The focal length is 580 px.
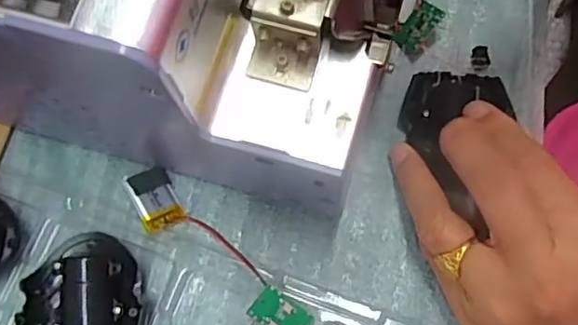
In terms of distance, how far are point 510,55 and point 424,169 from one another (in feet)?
0.292

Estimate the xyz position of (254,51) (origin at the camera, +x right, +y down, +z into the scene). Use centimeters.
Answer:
(-1.3, -4.2, 22.5)

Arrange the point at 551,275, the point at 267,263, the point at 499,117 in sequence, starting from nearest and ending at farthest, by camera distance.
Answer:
the point at 551,275, the point at 499,117, the point at 267,263

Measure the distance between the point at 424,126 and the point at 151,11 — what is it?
0.527 ft

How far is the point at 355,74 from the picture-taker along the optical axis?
22.1 cm

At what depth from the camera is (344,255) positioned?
28.3 centimetres

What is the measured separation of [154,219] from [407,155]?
0.123 m

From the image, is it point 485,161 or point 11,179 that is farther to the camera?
point 11,179

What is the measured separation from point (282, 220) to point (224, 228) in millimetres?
28

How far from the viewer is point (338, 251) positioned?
28.3cm

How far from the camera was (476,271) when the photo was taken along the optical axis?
0.764ft

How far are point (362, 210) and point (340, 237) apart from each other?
0.058 ft

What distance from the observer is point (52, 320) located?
269 mm

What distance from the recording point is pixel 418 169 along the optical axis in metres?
0.267

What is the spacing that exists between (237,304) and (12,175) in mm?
129

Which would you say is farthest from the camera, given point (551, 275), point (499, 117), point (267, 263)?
point (267, 263)

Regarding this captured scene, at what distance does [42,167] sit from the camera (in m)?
0.301

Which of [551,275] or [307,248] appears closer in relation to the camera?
[551,275]

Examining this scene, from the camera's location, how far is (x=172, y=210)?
286mm

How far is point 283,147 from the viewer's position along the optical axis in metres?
0.215

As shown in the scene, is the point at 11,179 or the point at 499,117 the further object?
the point at 11,179

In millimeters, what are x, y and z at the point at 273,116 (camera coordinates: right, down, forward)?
(-6, -17, 219)

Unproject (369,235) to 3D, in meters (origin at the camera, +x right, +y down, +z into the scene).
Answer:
(0.040, 0.036, 0.285)
